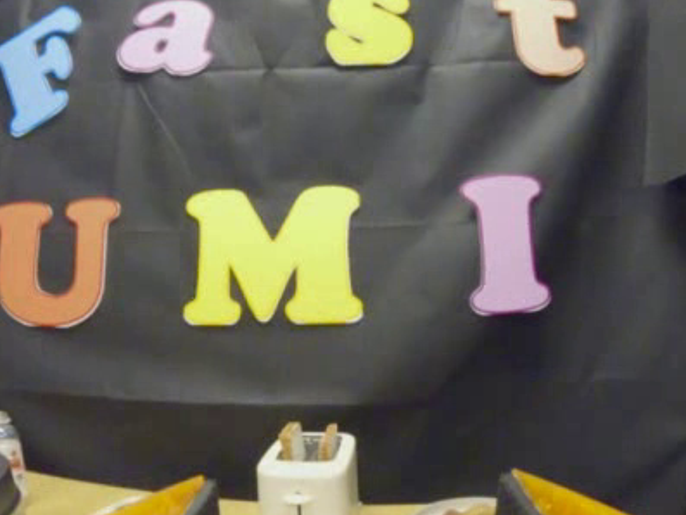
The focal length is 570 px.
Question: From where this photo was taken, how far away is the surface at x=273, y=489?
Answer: 0.695 meters

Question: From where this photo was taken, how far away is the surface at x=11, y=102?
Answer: 1.168 meters

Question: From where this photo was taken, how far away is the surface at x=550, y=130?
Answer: 1.127 meters

